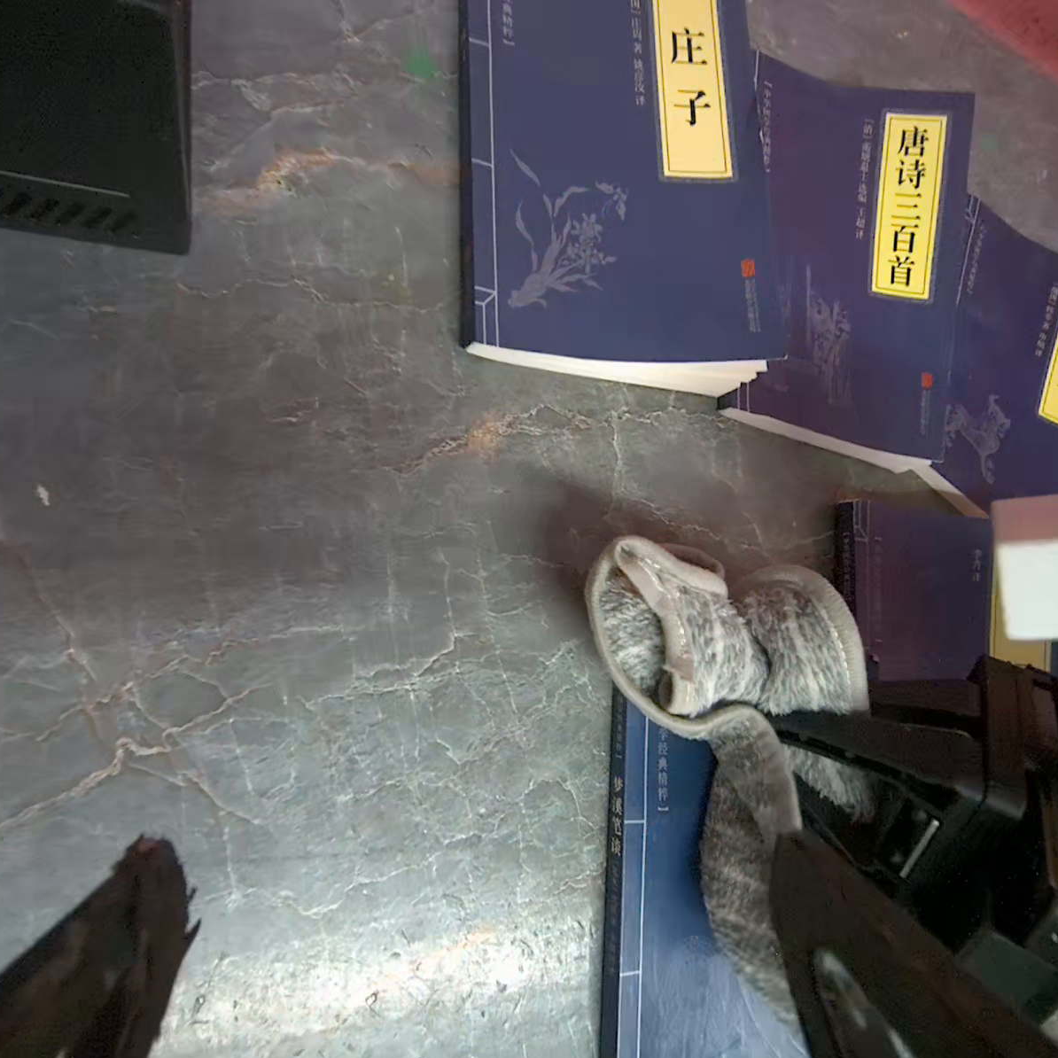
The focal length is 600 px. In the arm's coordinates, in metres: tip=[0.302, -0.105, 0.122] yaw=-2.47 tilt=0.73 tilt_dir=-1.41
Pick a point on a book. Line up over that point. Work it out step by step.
Book: at (612, 186)
Spot straight below the gripper: (344, 742)
Gap right in the picture ≈ 0.101 m
Gap up in the picture ≈ 0.202 m
Picture right, in the arm's axes = (cos(yaw), sin(yaw)) = (cos(-2.47), sin(-2.47)) = (-0.783, -0.622)
Picture up, in the arm's axes = (-sin(yaw), cos(yaw)) = (0.622, -0.783)
Move = gap right * picture right + gap up * picture up = 0.101 * (-0.783, -0.622) + 0.202 * (0.622, -0.783) = (0.047, -0.221) m
Goal = tip + move = (0.302, -0.105) + (0.047, -0.221) = (0.349, -0.326) m
Distance to move = sqrt(0.047^2 + (-0.221)^2) = 0.226 m
Already lined up (within 0.02 m)? 0.226 >= 0.02, so no
